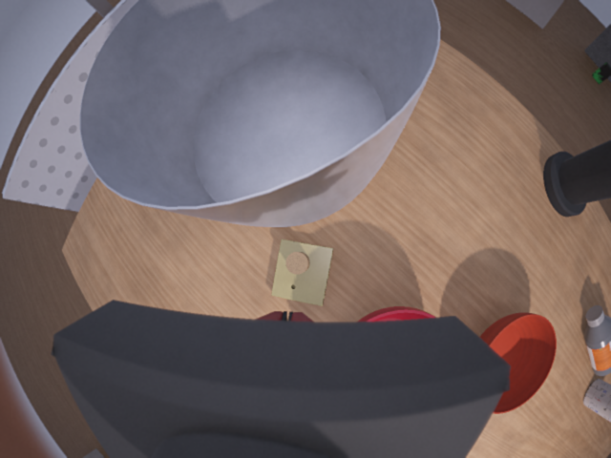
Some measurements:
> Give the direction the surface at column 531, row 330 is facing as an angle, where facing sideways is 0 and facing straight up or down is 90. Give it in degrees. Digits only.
31
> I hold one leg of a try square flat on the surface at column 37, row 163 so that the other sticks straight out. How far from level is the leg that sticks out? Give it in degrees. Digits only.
0
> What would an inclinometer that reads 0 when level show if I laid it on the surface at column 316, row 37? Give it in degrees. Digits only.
86
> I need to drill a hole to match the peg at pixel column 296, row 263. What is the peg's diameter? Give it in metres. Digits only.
0.02
